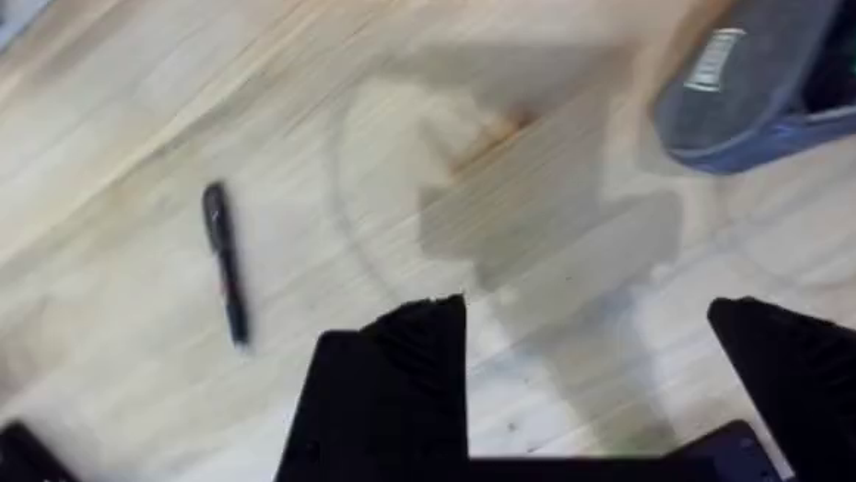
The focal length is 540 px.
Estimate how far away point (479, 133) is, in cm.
38.7
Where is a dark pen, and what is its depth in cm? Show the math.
Pixel: (223, 264)
Edges: (210, 184), (244, 347)
Apparent size = √((244 − 210)² + (347 − 184)²) = 167 px
Real size ≈ 13.0 cm
Distance = focal length × real size / apparent size = 540 × 13.0 / 167 = 42.0 cm
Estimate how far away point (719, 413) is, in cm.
43.3
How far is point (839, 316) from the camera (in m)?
0.409
